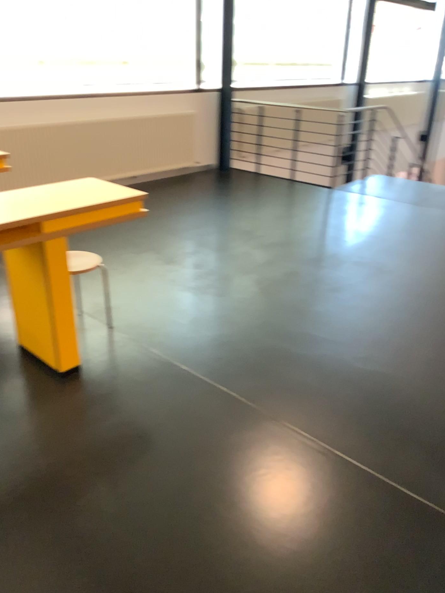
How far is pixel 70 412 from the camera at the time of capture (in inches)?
95.6

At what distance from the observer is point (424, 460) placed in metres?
2.21

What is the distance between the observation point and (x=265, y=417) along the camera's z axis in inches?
96.3

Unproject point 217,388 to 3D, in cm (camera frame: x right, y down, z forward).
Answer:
(-3, 48, 264)

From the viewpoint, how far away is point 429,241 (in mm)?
4860

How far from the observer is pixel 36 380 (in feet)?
8.70

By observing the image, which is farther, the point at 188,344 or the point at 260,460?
the point at 188,344

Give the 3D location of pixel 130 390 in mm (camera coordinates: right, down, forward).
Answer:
(-468, 481, 2607)

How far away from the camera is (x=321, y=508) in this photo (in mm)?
1955

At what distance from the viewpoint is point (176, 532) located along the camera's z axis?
6.03 ft

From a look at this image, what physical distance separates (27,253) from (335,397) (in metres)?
1.72

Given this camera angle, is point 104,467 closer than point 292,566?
No

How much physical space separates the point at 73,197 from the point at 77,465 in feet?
4.23

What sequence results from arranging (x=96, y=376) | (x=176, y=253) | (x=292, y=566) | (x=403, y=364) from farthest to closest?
(x=176, y=253) > (x=403, y=364) > (x=96, y=376) > (x=292, y=566)

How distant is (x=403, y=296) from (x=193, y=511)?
2.44m

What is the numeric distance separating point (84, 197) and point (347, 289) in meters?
2.11

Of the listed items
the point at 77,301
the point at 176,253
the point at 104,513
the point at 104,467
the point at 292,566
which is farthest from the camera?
the point at 176,253

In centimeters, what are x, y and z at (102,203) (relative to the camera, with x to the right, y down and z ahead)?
(-60, -47, 254)

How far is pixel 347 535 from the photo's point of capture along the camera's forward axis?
1.85 m

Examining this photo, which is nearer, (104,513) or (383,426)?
(104,513)

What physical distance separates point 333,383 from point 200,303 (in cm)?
118

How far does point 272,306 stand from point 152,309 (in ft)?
2.72

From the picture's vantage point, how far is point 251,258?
14.3 ft
